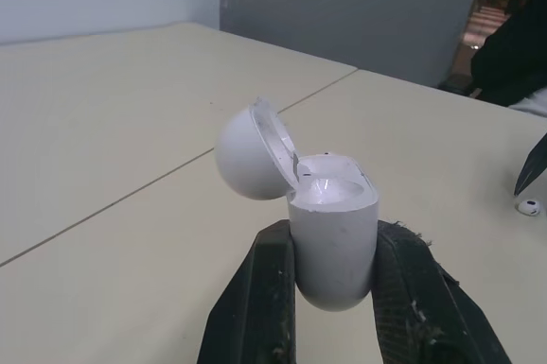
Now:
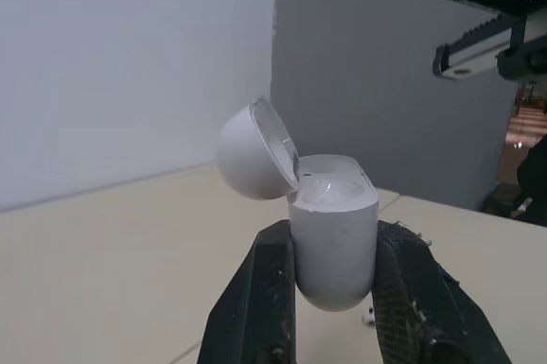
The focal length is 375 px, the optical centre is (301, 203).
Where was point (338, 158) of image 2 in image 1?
moved
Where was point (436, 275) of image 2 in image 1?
on the gripper
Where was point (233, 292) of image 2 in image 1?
on the gripper
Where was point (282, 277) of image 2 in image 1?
on the gripper
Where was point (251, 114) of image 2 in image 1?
moved
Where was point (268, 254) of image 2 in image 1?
on the gripper
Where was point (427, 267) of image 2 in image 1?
on the gripper
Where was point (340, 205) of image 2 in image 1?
moved
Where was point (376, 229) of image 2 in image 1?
on the gripper
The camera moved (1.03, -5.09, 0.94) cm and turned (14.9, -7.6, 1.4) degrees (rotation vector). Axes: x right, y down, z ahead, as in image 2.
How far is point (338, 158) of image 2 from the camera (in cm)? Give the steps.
Match in image 1: it moved, so can't triangulate
Depth by eye ≈ 9.5 cm
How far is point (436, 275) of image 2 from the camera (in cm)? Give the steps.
Match in image 1: it moves with the camera, so can't triangulate
Depth by eye ≈ 6.9 cm
